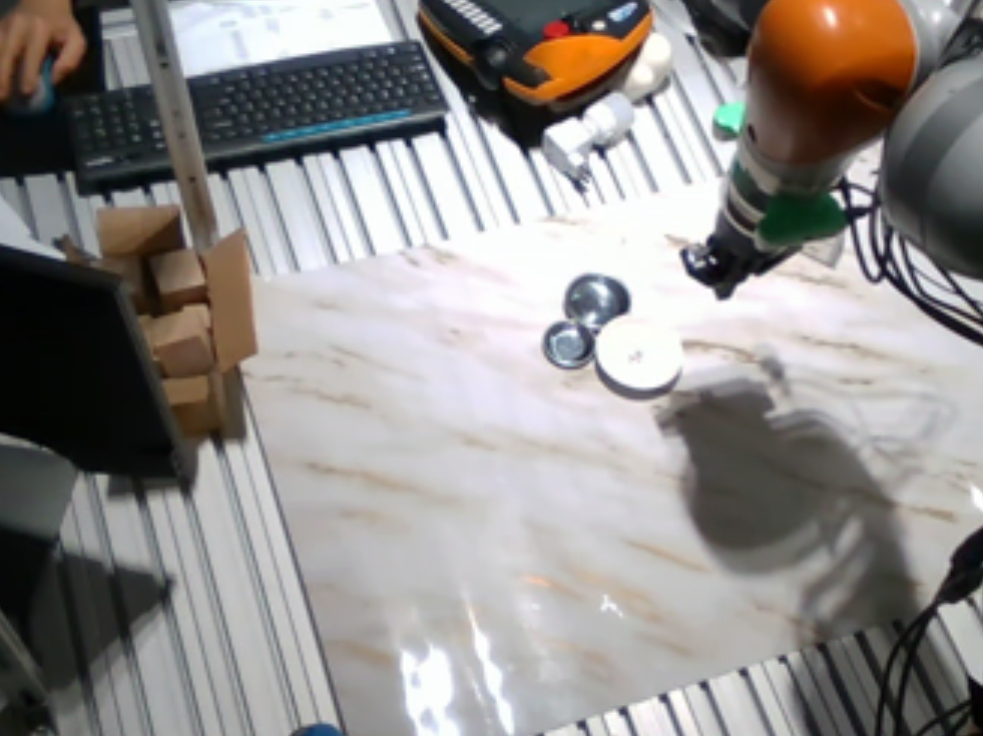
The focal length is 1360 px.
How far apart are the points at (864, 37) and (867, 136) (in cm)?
9.1
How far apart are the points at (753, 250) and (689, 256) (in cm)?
7.1
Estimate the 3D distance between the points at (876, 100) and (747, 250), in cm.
26.6
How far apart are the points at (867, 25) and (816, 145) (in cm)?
10.7
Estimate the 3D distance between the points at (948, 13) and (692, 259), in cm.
35.1
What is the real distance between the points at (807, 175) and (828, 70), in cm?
13.9
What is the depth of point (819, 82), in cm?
101.8
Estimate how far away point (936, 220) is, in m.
0.913
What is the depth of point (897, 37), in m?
1.027
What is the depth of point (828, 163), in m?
1.120
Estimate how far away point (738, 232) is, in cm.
127.0
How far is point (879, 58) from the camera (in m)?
1.017
